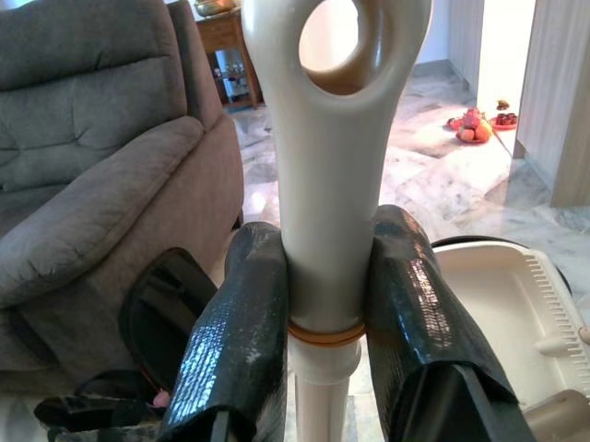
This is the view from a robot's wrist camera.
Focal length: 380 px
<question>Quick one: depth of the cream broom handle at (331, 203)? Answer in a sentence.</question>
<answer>From the lens, the cream broom handle at (331, 203) is about 7.0 cm away.</answer>
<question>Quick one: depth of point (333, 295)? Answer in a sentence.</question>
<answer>From the lens, point (333, 295) is about 8.4 cm away.</answer>
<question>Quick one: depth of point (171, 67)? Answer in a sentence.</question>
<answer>From the lens, point (171, 67) is about 107.1 cm away.</answer>
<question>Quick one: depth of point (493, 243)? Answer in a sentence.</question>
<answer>From the lens, point (493, 243) is about 47.0 cm away.</answer>
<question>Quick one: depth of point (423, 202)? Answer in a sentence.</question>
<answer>From the lens, point (423, 202) is about 148.9 cm away.</answer>
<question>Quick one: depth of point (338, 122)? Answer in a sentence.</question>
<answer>From the lens, point (338, 122) is about 6.2 cm away.</answer>
